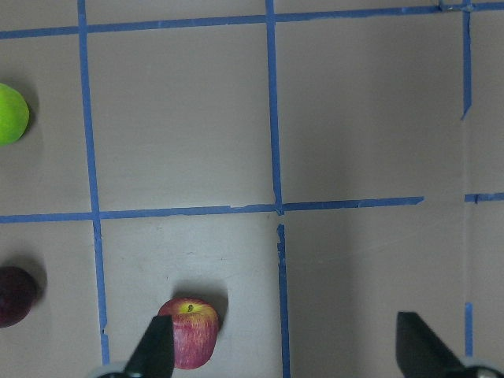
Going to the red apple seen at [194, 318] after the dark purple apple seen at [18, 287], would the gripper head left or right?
right

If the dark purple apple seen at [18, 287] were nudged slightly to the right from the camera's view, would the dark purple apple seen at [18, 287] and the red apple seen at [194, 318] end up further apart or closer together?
closer together

